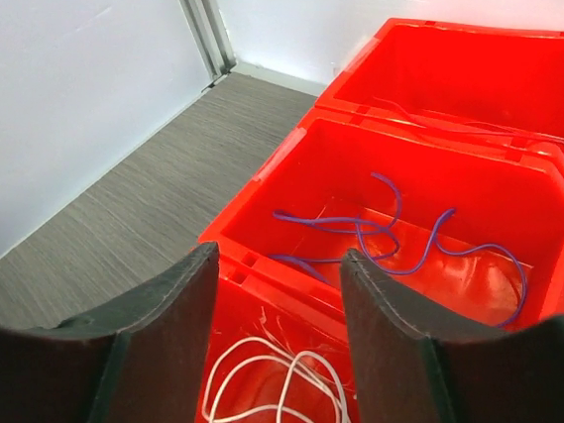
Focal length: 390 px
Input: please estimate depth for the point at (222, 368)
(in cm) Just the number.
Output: 23.3
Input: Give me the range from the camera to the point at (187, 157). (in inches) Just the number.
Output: 14.7
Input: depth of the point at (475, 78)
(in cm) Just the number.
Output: 29.4
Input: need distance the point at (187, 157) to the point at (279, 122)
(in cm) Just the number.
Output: 9.4
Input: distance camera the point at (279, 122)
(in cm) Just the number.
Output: 37.6
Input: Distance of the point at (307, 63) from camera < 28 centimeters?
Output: Nope
